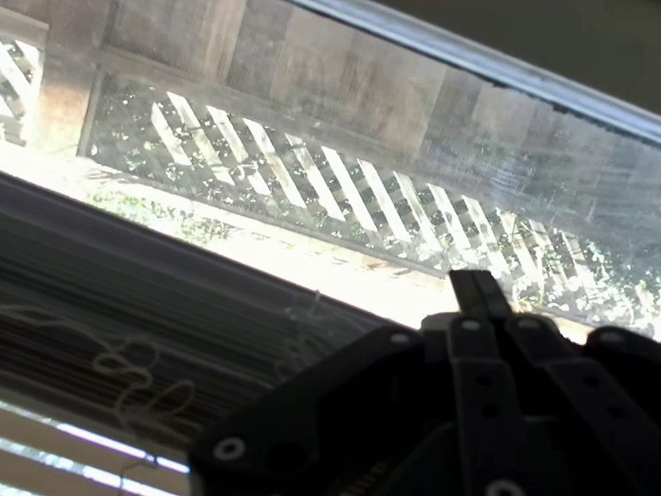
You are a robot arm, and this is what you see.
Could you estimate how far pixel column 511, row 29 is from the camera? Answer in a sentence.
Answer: Pixel column 511, row 29 is at a depth of 7.6 inches.
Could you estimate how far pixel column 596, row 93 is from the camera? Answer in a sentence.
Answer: Pixel column 596, row 93 is at a depth of 8.0 inches.
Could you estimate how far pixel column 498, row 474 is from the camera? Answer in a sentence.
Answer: Pixel column 498, row 474 is at a depth of 2.7 inches.
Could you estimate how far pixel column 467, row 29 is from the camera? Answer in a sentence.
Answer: Pixel column 467, row 29 is at a depth of 7.6 inches.
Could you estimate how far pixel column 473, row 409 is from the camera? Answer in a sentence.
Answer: Pixel column 473, row 409 is at a depth of 3.4 inches.
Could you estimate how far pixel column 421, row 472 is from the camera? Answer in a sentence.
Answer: Pixel column 421, row 472 is at a depth of 3.2 inches.
